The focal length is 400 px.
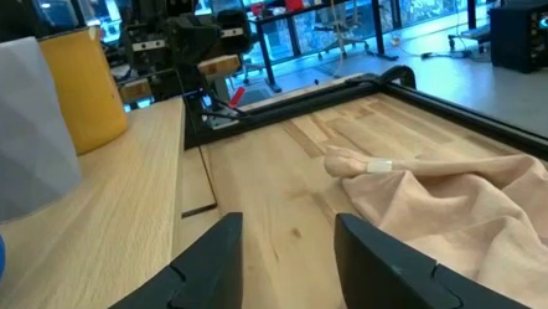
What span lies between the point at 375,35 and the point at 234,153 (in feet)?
15.408

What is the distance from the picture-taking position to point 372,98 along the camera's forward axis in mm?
771

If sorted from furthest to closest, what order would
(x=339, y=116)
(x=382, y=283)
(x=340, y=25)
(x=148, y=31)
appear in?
(x=340, y=25)
(x=339, y=116)
(x=148, y=31)
(x=382, y=283)

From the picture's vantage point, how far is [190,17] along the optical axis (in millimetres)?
566

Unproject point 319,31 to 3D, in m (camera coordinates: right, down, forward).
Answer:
(0.539, -1.468, 4.864)

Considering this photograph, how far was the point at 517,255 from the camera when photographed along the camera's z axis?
27.4cm

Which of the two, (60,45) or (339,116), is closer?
(60,45)

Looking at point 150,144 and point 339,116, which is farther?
point 339,116

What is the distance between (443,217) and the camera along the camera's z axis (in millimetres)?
348

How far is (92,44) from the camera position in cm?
33.5

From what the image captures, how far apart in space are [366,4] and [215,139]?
458.6 centimetres

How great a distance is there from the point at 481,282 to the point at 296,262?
0.162m

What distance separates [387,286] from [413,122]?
581mm

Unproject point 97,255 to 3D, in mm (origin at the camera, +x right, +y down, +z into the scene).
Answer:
(-78, 45, 175)

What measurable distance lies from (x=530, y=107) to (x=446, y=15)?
2562 mm

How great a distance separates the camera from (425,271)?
74 millimetres

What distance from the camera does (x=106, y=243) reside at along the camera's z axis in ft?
0.600

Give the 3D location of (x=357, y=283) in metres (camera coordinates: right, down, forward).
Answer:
(0.019, 0.029, 0.091)

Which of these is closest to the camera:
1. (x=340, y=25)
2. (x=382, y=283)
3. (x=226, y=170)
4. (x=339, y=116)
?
(x=382, y=283)

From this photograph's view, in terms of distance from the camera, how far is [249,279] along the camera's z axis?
14.43 inches

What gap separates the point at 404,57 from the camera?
15.073 ft

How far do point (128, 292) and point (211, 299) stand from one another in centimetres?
9.9

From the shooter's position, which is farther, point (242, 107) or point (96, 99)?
point (242, 107)
